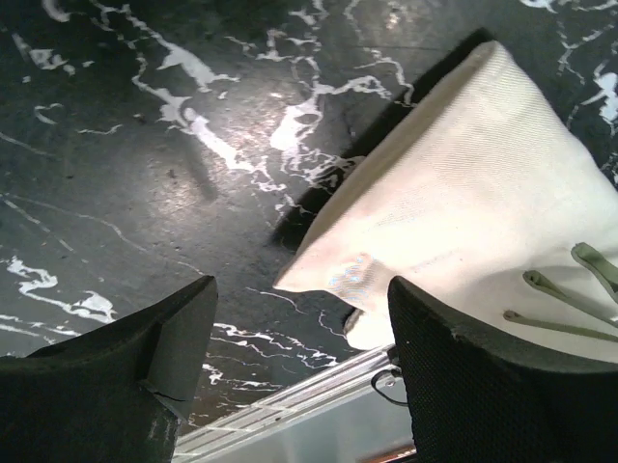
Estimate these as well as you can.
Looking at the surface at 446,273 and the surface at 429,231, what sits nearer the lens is the surface at 429,231.
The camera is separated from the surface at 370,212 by 15 centimeters.
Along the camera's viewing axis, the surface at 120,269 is 17 centimeters out.
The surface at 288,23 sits 11 centimeters from the camera.
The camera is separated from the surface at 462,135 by 14 centimeters.
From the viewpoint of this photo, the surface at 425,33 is 12 centimeters away.
